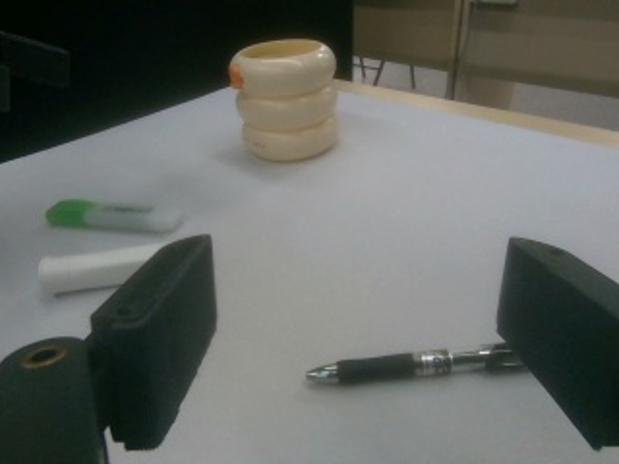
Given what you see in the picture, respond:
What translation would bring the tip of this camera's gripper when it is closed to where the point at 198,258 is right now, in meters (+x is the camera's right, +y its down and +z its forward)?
(-0.035, -0.001, -0.021)

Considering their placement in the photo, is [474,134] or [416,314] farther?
[474,134]

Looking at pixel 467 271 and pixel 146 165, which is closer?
pixel 467 271

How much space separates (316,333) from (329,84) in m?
0.26

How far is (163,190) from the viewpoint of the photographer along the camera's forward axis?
15.88 inches

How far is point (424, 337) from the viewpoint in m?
0.23

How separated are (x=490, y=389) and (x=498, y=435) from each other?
24mm

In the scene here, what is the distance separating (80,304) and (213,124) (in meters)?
0.31

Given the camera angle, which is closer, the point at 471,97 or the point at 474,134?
the point at 474,134

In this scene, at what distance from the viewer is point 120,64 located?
88.3 centimetres

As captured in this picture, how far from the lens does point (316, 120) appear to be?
1.331 ft

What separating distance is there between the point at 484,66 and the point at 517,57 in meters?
0.13

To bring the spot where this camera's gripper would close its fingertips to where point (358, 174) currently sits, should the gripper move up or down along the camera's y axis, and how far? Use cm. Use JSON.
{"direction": "up", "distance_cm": 6.0}

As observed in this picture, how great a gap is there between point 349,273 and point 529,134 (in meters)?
0.28

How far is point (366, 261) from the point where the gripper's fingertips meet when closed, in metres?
0.18

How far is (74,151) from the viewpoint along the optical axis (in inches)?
19.47

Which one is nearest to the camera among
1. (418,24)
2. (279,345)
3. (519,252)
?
(519,252)

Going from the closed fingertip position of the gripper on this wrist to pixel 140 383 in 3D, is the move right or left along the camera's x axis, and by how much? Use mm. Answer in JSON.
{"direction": "left", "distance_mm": 39}

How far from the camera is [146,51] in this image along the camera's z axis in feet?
3.00

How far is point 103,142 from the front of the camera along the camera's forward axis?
20.22 inches

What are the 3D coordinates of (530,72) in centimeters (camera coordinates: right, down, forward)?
(82.9, -59.8, 154.7)

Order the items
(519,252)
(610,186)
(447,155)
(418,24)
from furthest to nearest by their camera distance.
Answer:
1. (418,24)
2. (447,155)
3. (610,186)
4. (519,252)

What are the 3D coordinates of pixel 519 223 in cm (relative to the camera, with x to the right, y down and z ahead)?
(15.8, -0.7, 31.1)

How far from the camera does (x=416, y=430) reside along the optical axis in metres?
0.19

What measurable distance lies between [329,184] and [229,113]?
242 millimetres

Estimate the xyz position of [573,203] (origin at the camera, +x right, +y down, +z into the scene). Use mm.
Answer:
(209, -22, 327)

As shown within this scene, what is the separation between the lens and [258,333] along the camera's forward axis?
24.8 cm
